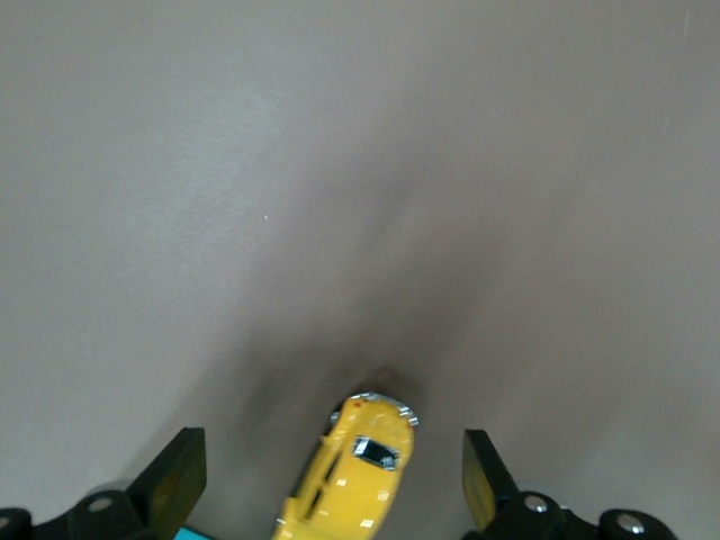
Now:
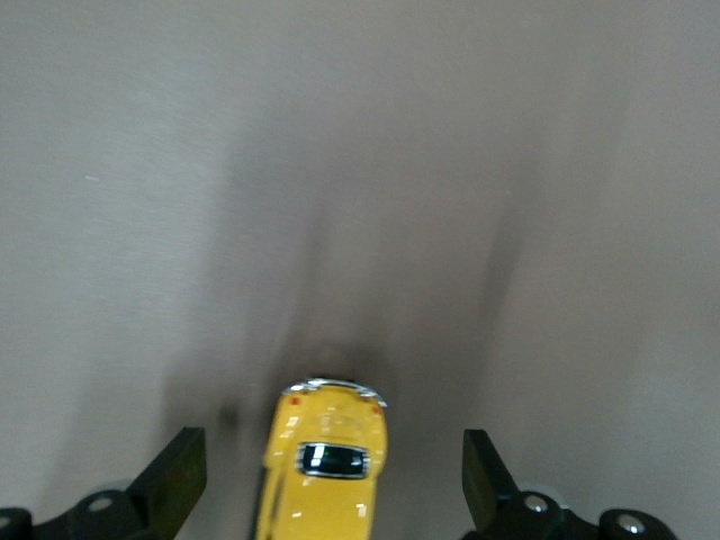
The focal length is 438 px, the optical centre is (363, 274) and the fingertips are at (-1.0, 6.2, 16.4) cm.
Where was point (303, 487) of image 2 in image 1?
[351, 465]
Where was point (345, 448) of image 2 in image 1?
[384, 447]
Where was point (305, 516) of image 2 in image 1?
[347, 486]
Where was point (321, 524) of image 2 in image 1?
[358, 495]
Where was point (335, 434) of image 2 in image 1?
[379, 435]
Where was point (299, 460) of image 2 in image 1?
[353, 446]
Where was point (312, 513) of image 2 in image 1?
[353, 485]
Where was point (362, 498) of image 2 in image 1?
[389, 485]
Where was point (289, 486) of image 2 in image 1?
[342, 462]
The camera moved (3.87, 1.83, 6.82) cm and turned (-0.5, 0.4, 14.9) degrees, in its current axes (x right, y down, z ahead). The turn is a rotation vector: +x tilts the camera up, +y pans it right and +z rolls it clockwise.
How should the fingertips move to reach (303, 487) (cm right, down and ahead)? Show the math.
In image 1: (351, 465)
Lens distortion: small
Without the rotation = (351, 465) rotated by (0.5, -0.4, -14.9) degrees = (397, 458)
Disparity in x = 397 - 303 = 94 px
Pixels from centre = 397 - 363 = 34 px
Depth = (focal length · move right - pixels from centre · move ahead) / disparity = (438 · 3.87 - 34 · 6.82) / 94 = (1695.06 - 231.88) / 94 = 1463.18 / 94 = 15.6 cm
Right of the camera = (x - centre x) · depth / focal length = (303 - 363) · 15.6 / 438 = -2.1 cm
Down from the camera = (y - centre y) · depth / focal length = (487 - 274) · 15.6 / 438 = 7.6 cm
Offset = (right, down, depth) - fingertips = (-2.1, 7.6, 15.6) - (-1.0, 6.2, 16.4) = (-1.1, 1.4, -0.8) cm
Between the fingers? maybe
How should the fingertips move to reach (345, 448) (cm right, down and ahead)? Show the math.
In image 1: (384, 447)
Lens distortion: small
Without the rotation = (384, 447) rotated by (0.5, -0.4, -14.9) degrees = (424, 432)
Disparity in x = 424 - 345 = 79 px
Pixels from centre = 424 - 363 = 61 px
Depth = (focal length · move right - pixels from centre · move ahead) / disparity = (438 · 3.87 - 61 · 6.82) / 79 = (1695.06 - 416.02) / 79 = 1279.04 / 79 = 16.2 cm
Right of the camera = (x - centre x) · depth / focal length = (345 - 363) · 16.2 / 438 = -0.7 cm
Down from the camera = (y - centre y) · depth / focal length = (448 - 274) · 16.2 / 438 = 6.4 cm
Offset = (right, down, depth) - fingertips = (-0.7, 6.4, 16.2) - (-1.0, 6.2, 16.4) = (0.3, 0.2, -0.2) cm
Between the fingers? yes
